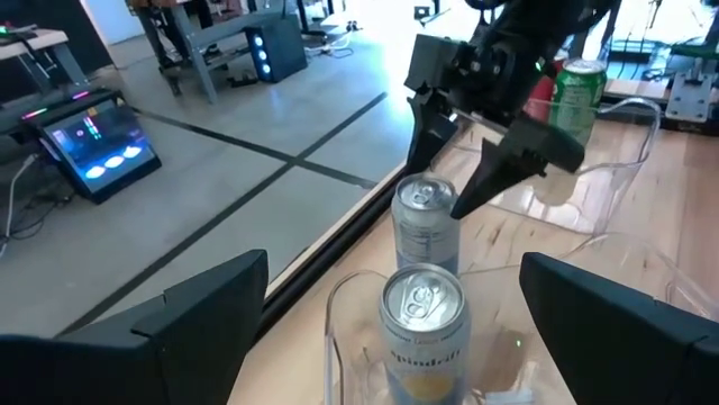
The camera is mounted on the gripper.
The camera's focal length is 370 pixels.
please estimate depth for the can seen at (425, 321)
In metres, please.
0.230 metres
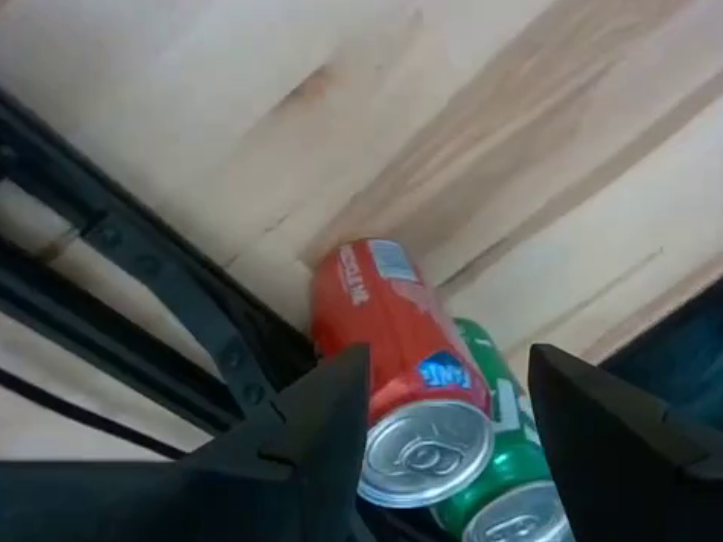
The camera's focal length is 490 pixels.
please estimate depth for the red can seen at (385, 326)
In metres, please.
0.195 metres
